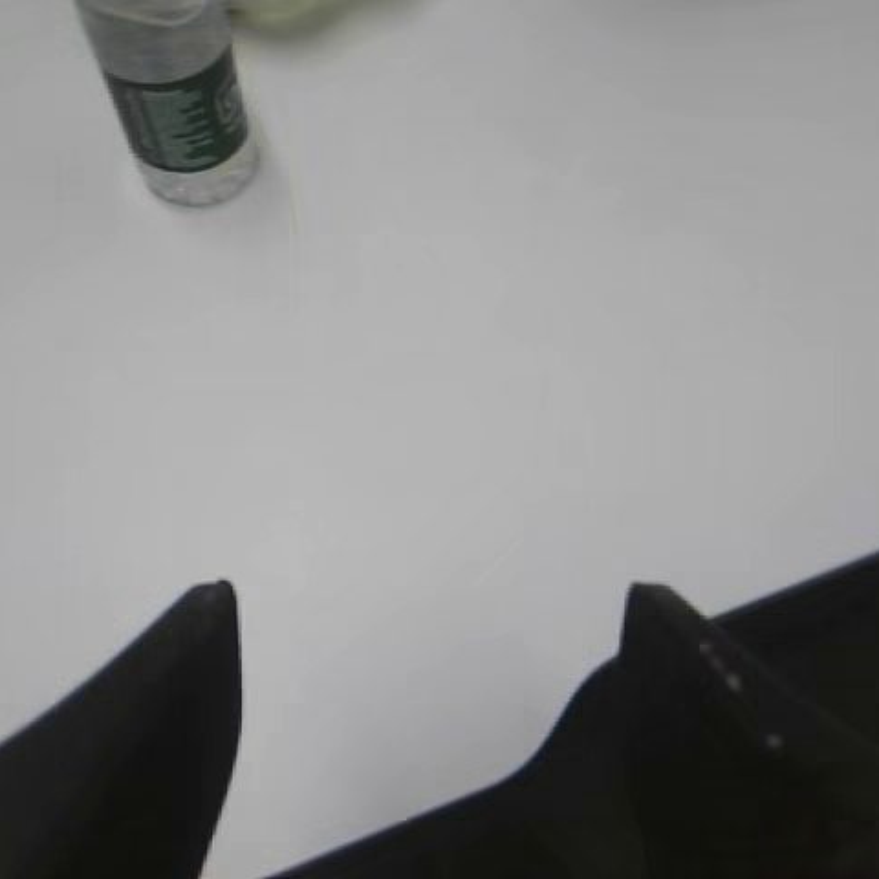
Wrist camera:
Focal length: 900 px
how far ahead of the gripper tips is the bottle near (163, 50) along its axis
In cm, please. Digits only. 29.2
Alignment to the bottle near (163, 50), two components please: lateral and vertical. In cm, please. 10.2 to the left, then 7.6 up
